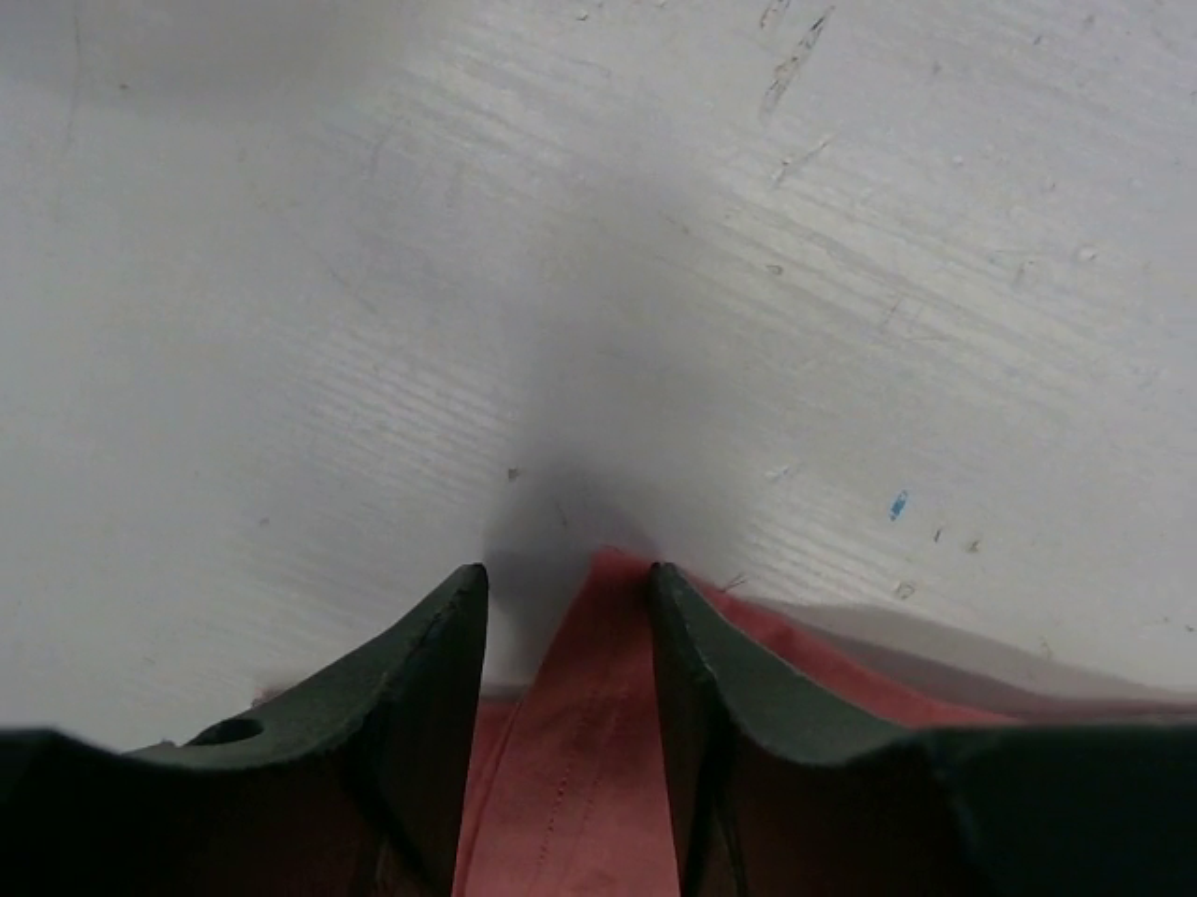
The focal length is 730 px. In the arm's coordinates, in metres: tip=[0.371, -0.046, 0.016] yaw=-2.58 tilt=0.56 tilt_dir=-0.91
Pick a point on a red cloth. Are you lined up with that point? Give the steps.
Red cloth: pixel (567, 804)
Going straight down, the gripper lands at: (572, 564)
Gap right in the image ≈ 0.000 m
Gap up in the image ≈ -0.054 m
Image right, in the arm's axes = (cos(yaw), sin(yaw)) = (cos(-2.58), sin(-2.58)) = (-0.846, -0.533)
Image up, in the arm's axes = (-sin(yaw), cos(yaw)) = (0.533, -0.846)
Move = gap right × image right + gap up × image up = 0.000 × (-0.846, -0.533) + (-0.054) × (0.533, -0.846) = (-0.029, 0.046) m
Target = tip + move = (0.371, -0.046) + (-0.029, 0.046) = (0.342, 0.000) m
Distance to move = √((-0.029)² + 0.046²) = 0.054 m
Lined up (within 0.02 m)? 0.054 ≥ 0.02, so no
